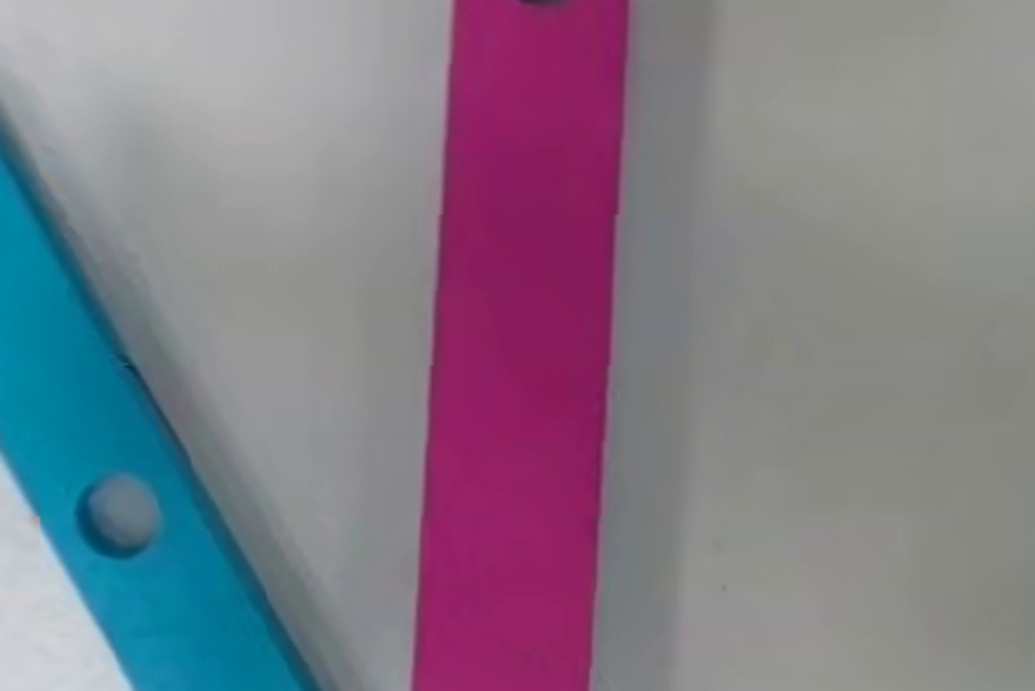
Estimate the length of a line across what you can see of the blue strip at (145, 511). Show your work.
True size ≈ 1.9 cm
Endpoints: (61, 560), (198, 482)
Apparent size = √((198 − 61)² + (560 − 482)²) = 158 px
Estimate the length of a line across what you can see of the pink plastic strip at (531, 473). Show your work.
True size ≈ 1.9 cm
Endpoints: (427, 467), (599, 477)
Apparent size = √((599 − 427)² + (477 − 467)²) = 172 px
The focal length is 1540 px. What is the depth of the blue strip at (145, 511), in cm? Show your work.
Distance = focal length × true size ÷ apparent size = 1540 × 1.9 ÷ 158 = 18.5 cm
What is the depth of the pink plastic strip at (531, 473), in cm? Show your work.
Distance = focal length × true size ÷ apparent size = 1540 × 1.9 ÷ 172 = 17.0 cm
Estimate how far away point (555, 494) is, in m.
0.168
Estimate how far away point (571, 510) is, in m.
0.168
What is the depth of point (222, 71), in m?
0.187
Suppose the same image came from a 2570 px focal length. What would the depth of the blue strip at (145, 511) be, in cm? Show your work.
Distance = focal length × true size ÷ apparent size = 2570 × 1.9 ÷ 158 = 30.9 cm
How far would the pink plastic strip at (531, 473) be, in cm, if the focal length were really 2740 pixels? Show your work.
Distance = focal length × true size ÷ apparent size = 2740 × 1.9 ÷ 172 = 30.3 cm
